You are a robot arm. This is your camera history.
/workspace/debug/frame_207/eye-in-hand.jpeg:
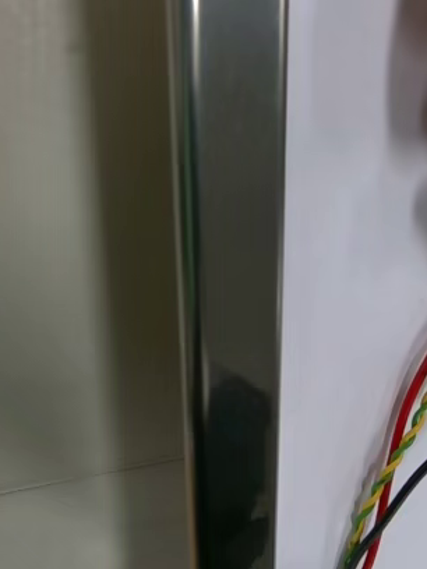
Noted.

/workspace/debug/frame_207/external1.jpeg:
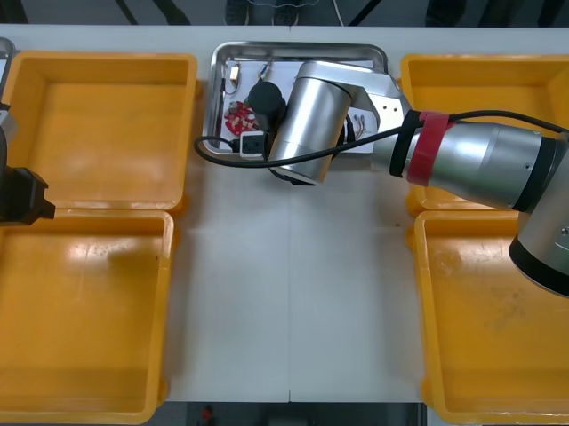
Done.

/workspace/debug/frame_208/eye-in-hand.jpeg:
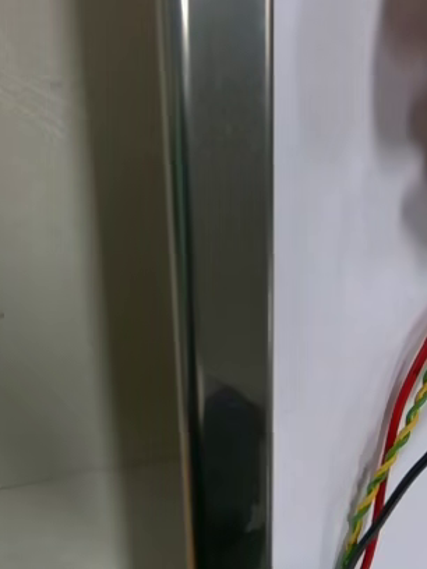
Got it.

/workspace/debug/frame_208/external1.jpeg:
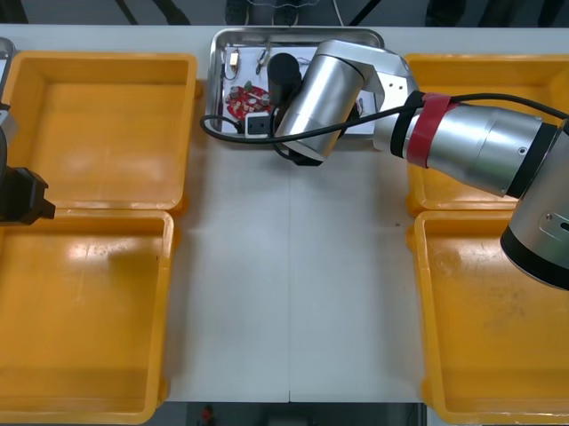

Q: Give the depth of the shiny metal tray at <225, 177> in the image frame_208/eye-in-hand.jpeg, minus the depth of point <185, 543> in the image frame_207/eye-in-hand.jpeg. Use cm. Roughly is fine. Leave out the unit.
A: -5
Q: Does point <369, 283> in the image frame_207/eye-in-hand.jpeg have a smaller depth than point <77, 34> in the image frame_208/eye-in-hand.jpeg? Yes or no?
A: No
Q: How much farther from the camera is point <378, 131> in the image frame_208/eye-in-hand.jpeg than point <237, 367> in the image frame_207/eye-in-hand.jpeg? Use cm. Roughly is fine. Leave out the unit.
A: 4
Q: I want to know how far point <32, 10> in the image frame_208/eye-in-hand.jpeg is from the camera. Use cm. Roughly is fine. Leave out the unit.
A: 9
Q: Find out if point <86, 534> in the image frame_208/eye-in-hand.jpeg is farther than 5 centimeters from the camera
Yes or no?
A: Yes
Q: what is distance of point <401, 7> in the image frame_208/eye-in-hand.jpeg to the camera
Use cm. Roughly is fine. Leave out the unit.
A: 10
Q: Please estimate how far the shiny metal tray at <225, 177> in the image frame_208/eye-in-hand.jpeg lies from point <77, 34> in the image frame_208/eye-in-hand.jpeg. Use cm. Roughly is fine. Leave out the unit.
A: 4
